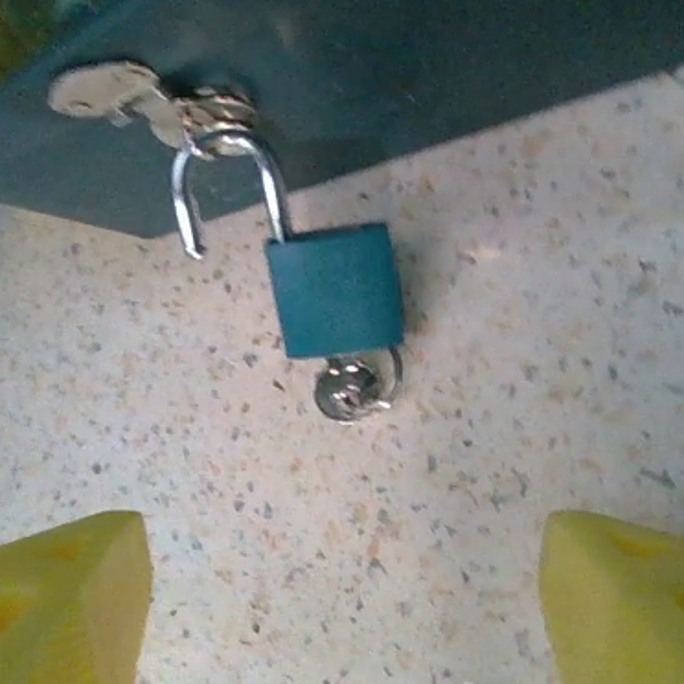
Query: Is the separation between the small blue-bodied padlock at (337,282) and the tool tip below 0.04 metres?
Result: nope
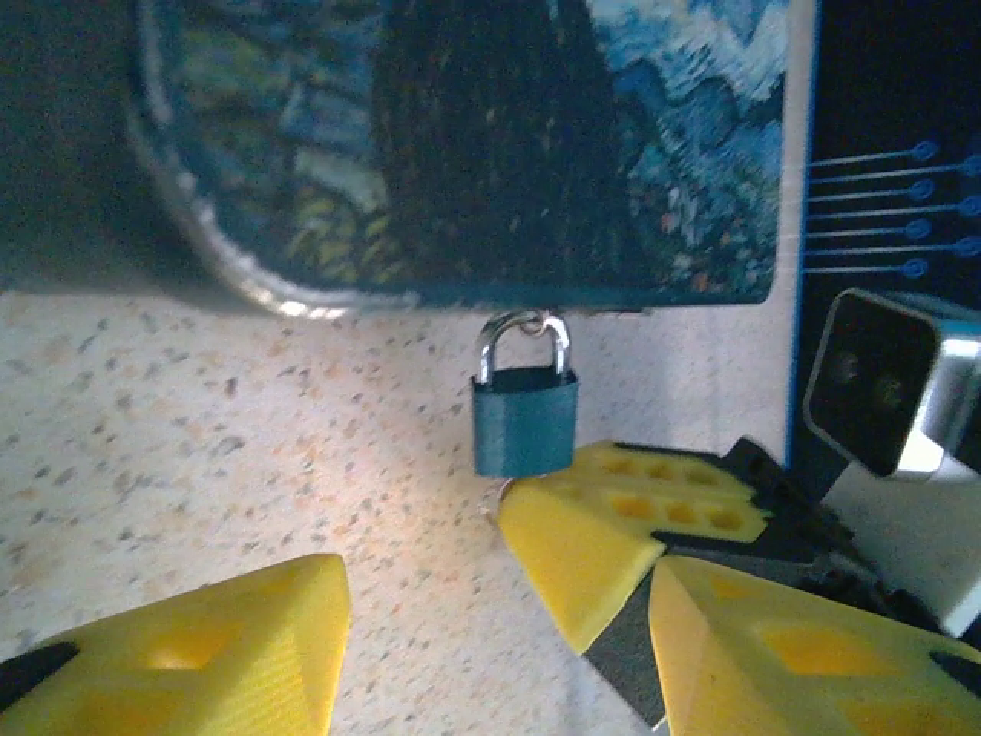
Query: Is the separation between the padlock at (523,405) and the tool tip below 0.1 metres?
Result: yep
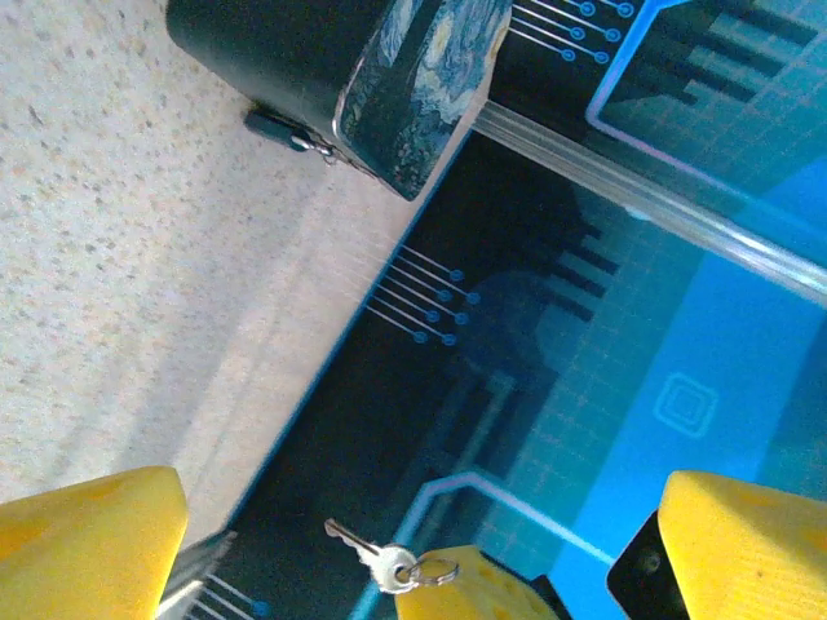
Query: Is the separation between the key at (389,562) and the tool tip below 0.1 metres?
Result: yep
